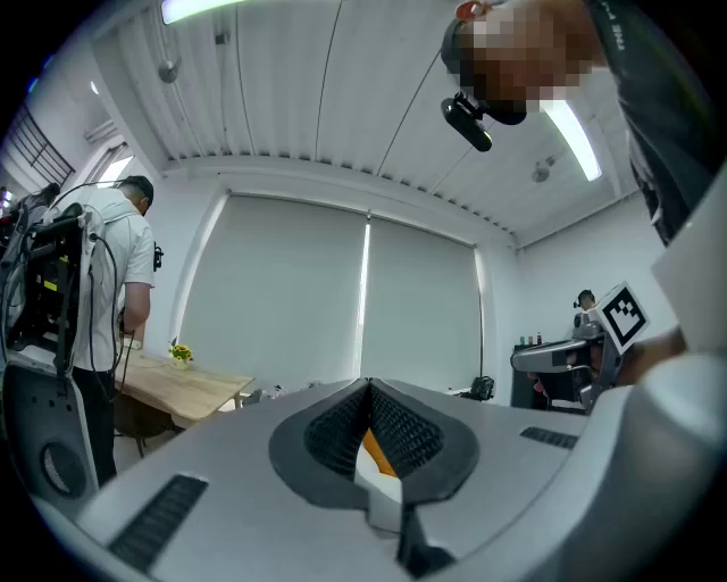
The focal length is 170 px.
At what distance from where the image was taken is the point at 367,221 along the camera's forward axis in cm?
198.7

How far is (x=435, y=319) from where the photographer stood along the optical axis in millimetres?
1916

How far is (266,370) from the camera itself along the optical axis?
1.37 metres

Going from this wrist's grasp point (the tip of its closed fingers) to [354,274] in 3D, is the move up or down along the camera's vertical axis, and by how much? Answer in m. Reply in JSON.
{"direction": "up", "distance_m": 0.243}

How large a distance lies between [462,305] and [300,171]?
254.2 cm

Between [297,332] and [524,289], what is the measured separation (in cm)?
345.3

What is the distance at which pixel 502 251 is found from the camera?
231.0cm

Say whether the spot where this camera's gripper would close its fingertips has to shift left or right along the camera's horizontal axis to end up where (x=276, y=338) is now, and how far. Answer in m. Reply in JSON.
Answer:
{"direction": "left", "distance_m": 0.822}

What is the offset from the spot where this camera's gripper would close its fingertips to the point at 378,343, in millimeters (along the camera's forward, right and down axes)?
(1564, 135, 463)

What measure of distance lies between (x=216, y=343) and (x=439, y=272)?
2581 millimetres

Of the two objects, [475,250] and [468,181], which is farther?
[475,250]

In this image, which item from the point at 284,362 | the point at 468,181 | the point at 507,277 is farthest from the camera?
the point at 507,277

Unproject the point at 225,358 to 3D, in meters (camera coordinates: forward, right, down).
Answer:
(1.277, -1.289, 0.616)

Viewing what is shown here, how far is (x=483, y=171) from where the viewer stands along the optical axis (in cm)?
145.2

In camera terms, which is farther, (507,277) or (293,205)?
(507,277)

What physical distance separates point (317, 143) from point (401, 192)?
42.57 inches

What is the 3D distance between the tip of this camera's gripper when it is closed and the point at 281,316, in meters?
1.62

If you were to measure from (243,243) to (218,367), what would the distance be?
125.2 cm

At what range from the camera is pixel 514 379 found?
5.847 ft

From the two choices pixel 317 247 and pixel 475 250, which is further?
pixel 475 250

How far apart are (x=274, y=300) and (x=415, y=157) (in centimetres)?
205.1

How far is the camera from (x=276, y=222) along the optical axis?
1687 mm

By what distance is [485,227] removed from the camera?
2.17 m

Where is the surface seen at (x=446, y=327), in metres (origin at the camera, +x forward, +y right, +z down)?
(1.936, 0.995, 0.431)

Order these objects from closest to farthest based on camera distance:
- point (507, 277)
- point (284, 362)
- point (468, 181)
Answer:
point (284, 362)
point (468, 181)
point (507, 277)

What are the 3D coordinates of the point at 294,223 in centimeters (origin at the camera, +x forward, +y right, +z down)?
(174.1, -76.9, -76.2)

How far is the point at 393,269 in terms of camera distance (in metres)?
1.90
